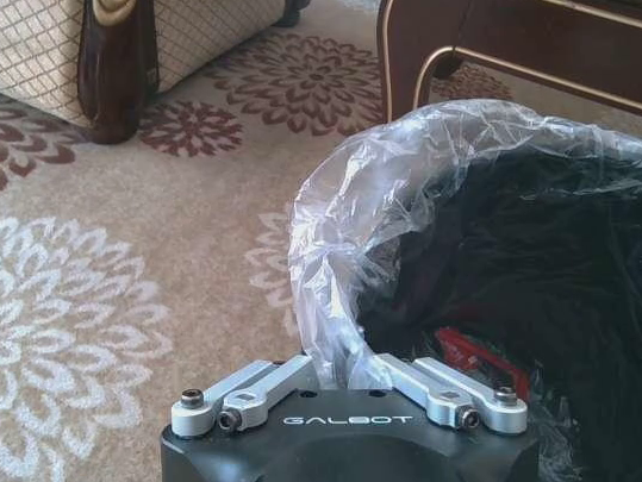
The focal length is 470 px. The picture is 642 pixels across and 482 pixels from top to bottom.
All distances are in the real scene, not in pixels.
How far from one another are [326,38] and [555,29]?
947 mm

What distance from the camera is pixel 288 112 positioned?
107.3 cm

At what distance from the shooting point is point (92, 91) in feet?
2.486

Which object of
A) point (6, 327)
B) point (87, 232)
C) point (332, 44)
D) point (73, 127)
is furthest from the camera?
point (332, 44)

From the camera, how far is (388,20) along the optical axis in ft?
2.232

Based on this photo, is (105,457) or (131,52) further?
(131,52)

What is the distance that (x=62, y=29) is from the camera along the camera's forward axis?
0.696 meters

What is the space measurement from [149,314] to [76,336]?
9.1cm

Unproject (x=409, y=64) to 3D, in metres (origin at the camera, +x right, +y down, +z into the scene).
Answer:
(0.132, -0.265, 0.707)

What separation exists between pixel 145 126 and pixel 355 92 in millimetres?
541

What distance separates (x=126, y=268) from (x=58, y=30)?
1.247ft

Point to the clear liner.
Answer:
[401, 176]

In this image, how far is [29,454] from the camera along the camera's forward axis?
47.7cm

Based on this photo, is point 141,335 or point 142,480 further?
point 141,335

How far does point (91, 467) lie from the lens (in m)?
0.479

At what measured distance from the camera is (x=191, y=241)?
73.5cm

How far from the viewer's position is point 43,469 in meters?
0.469

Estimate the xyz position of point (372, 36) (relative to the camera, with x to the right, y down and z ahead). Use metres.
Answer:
(0.165, -0.661, 1.515)
